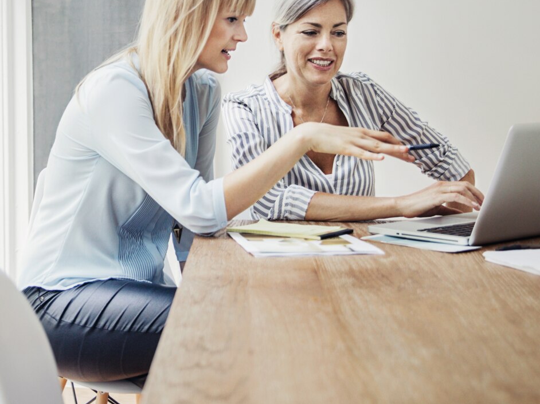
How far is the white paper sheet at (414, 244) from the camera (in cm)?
138.4
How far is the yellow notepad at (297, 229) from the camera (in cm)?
151.4
